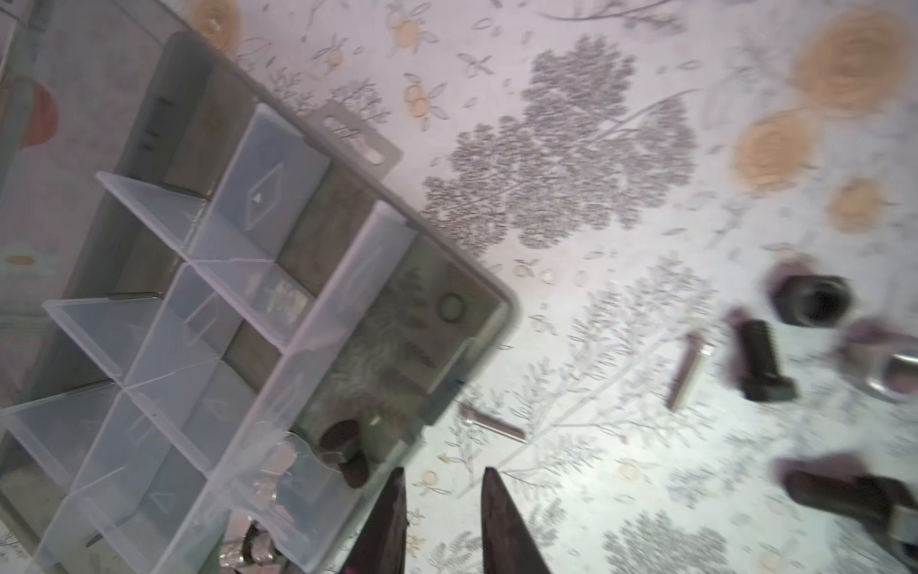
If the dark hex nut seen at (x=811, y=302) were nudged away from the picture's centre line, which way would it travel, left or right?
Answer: right
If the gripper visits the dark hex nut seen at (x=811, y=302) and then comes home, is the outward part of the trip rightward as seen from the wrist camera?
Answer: yes
